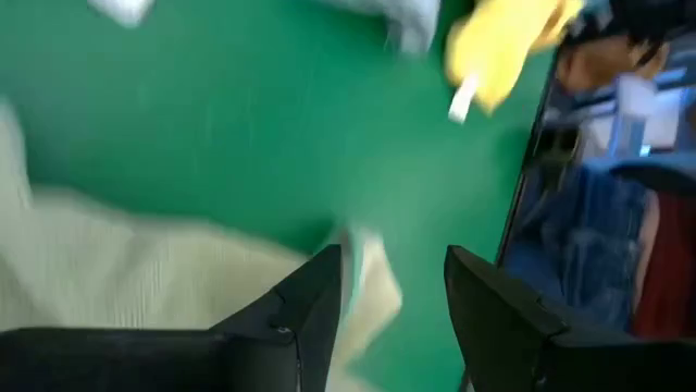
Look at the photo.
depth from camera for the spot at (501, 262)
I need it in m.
About 0.403 m from the camera.

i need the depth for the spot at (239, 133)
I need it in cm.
Maybe 19.8 cm.

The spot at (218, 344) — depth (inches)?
Roughly 1.4 in from the viewpoint.

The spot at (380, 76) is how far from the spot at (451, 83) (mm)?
That's roughly 93 mm.

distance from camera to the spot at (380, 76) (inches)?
Roughly 10.5 in.

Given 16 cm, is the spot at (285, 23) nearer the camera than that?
No

